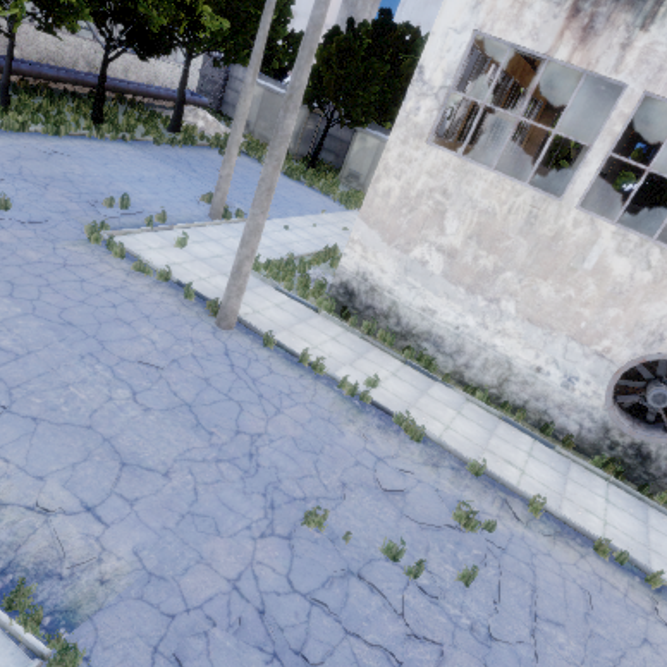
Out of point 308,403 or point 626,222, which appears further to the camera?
point 626,222

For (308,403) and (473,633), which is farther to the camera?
(308,403)

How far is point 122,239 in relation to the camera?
53.5ft

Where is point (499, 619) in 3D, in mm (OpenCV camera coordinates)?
(2640, 4599, 8557)

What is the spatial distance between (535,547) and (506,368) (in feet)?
19.0

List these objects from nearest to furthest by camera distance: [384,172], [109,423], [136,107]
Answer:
[109,423]
[384,172]
[136,107]

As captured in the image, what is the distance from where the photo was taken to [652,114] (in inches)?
1116

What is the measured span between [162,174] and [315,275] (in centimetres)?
950

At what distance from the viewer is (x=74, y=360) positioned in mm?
10418

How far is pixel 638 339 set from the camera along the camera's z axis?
13869 mm

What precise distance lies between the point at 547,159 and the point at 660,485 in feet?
89.2

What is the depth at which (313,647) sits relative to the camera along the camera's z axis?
6865 millimetres

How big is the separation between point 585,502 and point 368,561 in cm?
673

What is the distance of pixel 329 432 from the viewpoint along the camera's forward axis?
11.5 metres

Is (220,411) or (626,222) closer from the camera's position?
(220,411)

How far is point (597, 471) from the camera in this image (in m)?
14.3

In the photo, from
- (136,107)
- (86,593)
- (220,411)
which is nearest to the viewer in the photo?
(86,593)

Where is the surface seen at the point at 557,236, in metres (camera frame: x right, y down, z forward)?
(5.46, -2.30, 14.19)

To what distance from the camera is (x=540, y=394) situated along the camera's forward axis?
15.2 metres

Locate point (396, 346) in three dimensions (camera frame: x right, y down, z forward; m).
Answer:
(1.84, 0.46, 16.70)

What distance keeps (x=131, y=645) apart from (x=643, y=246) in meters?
13.3

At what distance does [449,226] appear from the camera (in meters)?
15.3

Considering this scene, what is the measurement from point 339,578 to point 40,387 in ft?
20.0
